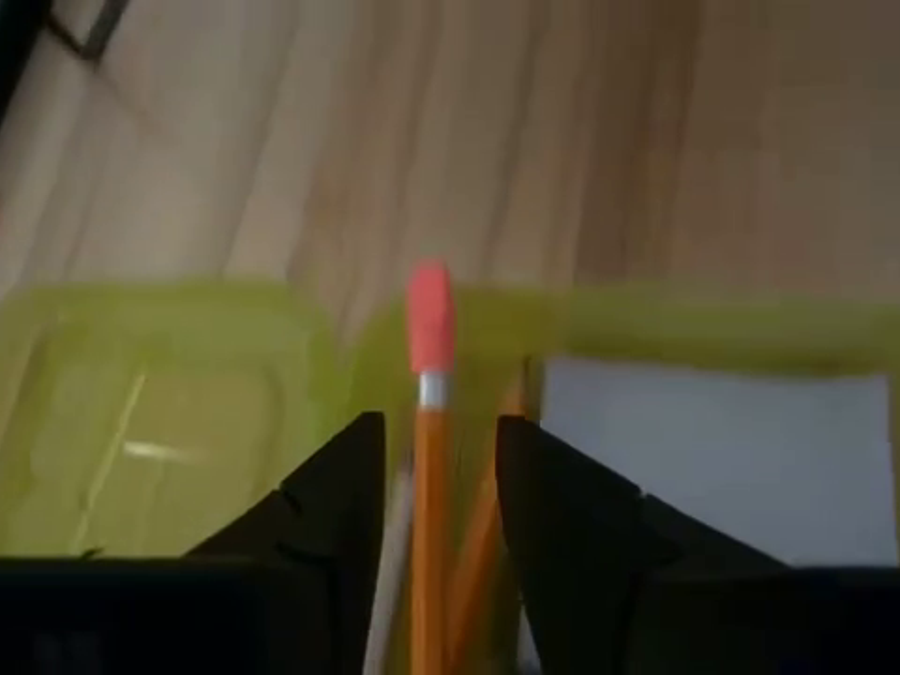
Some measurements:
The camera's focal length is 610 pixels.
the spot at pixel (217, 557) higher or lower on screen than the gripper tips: lower
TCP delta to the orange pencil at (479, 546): 1.1 cm to the right, 4.5 cm down, 3.0 cm forward
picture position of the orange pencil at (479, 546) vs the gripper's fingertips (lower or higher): lower
